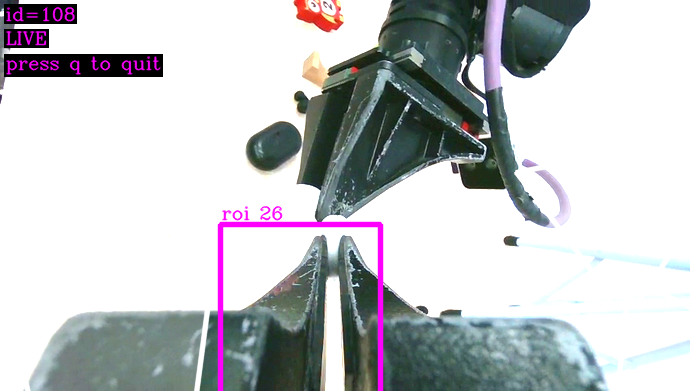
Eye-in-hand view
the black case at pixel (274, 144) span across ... 3.8 centimetres
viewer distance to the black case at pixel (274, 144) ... 34.4 centimetres
